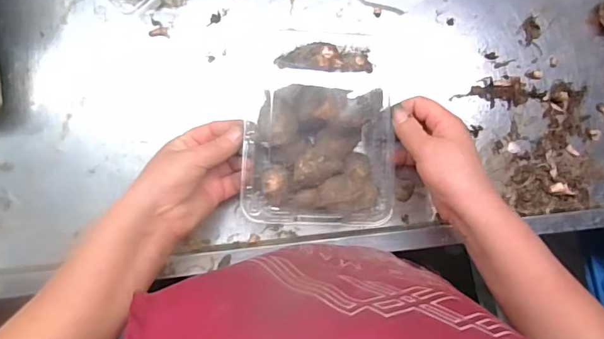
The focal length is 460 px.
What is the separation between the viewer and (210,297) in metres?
0.228

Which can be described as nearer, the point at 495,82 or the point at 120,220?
the point at 120,220

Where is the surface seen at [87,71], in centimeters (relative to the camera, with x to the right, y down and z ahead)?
(-20.3, -9.5, 44.0)

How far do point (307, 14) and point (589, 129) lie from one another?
31.3 cm

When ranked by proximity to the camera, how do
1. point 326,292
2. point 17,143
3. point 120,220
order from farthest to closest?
point 17,143 → point 120,220 → point 326,292

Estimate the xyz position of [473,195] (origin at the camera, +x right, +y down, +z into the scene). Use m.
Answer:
(0.132, 0.019, 0.349)

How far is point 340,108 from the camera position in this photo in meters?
0.382

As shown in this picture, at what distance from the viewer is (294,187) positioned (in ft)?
1.352

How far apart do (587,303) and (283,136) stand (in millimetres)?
257

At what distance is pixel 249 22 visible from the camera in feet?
1.465

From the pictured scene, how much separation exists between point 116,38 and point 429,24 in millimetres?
312

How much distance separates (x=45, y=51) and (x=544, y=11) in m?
0.503

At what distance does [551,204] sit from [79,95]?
0.472 m

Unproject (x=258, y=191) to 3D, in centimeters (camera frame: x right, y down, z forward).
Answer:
(-3.6, 1.7, 39.7)

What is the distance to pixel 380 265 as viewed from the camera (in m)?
0.317

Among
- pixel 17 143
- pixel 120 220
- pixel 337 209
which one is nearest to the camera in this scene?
pixel 120 220

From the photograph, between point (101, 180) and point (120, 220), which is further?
point (101, 180)

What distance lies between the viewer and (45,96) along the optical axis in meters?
0.437

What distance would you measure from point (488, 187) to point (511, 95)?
0.152 meters

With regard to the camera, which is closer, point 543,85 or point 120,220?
point 120,220

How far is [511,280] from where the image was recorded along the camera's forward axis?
342 mm

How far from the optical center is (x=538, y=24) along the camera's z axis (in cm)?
46.1

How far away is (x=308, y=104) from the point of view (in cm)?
40.3
